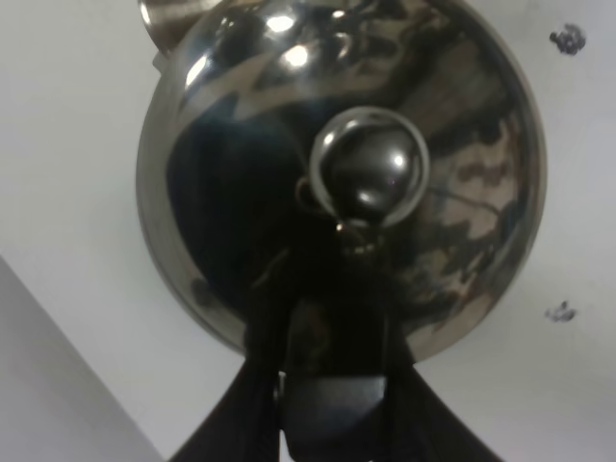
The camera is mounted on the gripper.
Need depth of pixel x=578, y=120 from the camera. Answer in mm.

186

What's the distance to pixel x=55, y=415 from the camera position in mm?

396

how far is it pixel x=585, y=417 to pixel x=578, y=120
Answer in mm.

121

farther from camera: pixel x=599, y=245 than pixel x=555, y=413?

Nope

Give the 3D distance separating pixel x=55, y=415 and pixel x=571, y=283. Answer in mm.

338

